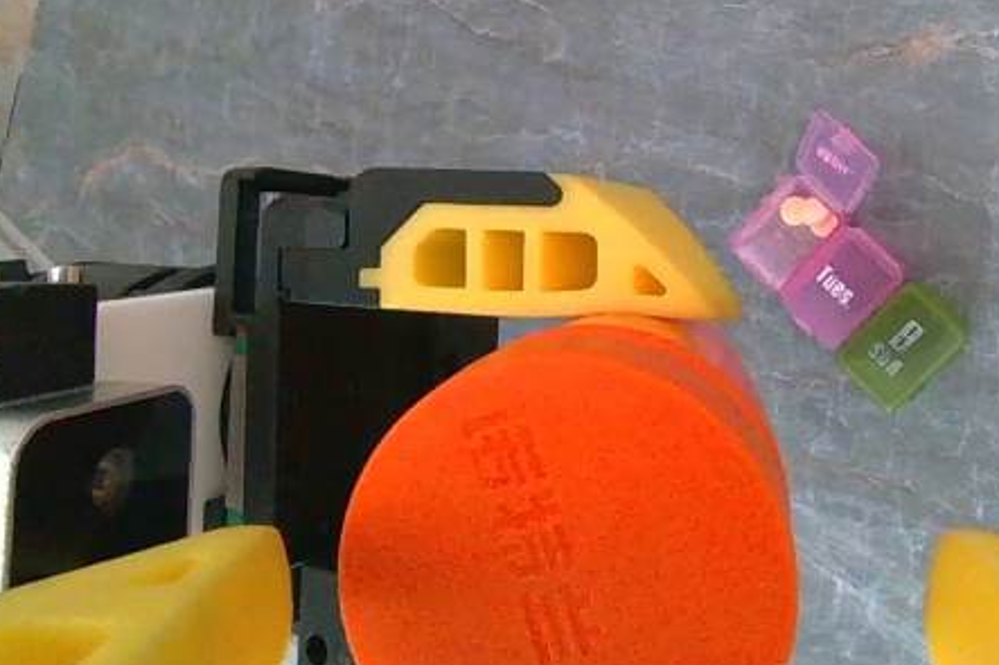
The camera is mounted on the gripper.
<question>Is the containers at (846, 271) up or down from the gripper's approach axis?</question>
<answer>Down</answer>
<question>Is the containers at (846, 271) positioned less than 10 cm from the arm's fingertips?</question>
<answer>Nope</answer>
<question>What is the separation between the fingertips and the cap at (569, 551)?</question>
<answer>0.2 in</answer>
